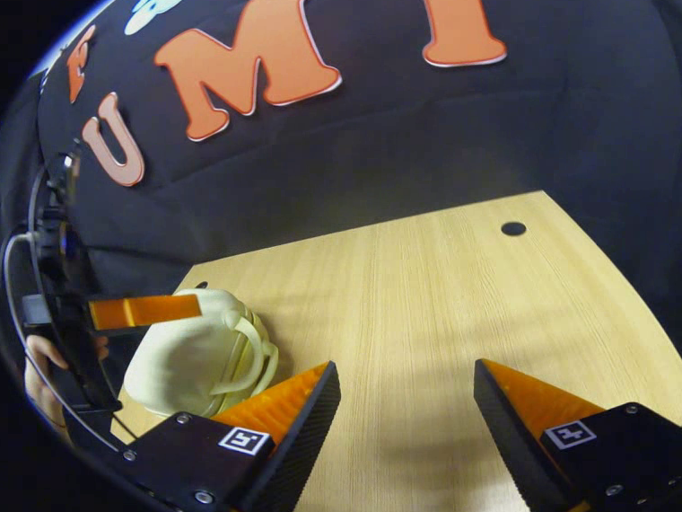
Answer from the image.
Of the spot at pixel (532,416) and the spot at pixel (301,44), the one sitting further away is the spot at pixel (301,44).
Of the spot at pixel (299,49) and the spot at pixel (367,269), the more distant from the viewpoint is the spot at pixel (367,269).
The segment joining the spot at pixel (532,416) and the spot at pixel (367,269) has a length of 0.508 m.
